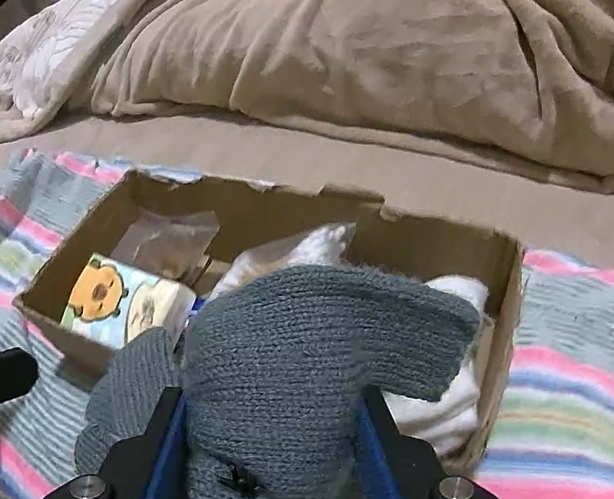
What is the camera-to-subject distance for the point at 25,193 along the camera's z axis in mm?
411

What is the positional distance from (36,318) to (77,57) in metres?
0.519

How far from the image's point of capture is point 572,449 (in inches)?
7.42

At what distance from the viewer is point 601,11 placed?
32.6cm

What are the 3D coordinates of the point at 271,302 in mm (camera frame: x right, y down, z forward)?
(-8, 12, 112)

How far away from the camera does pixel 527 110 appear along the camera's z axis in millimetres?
381

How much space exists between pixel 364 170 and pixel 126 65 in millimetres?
359

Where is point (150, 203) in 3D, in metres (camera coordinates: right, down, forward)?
(-0.109, -0.033, 0.316)

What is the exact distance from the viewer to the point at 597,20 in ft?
1.065

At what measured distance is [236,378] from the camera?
101 millimetres

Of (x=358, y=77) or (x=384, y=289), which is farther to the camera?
(x=358, y=77)

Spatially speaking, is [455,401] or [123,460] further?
[455,401]

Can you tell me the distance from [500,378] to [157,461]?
136 millimetres

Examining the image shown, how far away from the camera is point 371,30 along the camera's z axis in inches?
16.67

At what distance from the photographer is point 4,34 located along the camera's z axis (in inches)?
55.44

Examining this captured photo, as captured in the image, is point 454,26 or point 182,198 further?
point 454,26

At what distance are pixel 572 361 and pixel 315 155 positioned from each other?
315 millimetres

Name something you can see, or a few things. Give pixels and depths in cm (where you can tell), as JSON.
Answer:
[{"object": "white cloth", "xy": [439, 409]}, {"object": "open box", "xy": [503, 325]}, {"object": "grey knitted sock", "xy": [277, 386], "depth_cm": 10.0}]
